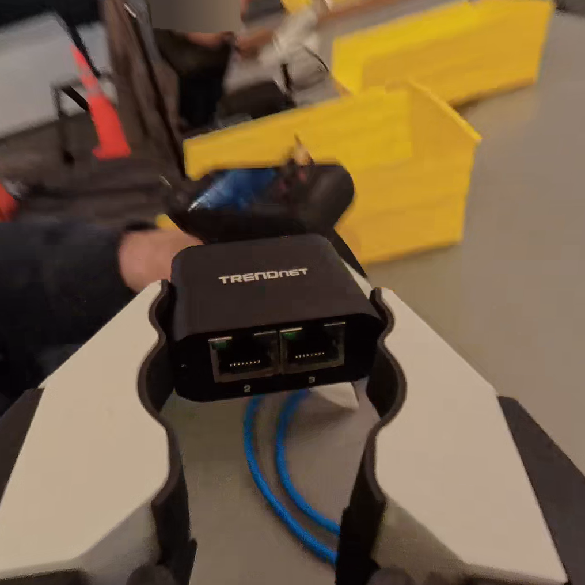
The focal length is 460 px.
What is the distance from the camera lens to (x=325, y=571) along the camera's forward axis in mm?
245

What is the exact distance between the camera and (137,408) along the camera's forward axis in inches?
3.29

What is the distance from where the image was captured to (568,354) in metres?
0.33

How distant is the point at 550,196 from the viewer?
0.50m

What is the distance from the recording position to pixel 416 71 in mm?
751

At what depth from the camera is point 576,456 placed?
0.886 ft

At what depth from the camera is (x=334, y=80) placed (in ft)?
2.90

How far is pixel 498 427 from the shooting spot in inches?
3.29

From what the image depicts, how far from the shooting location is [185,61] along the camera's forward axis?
2059 mm
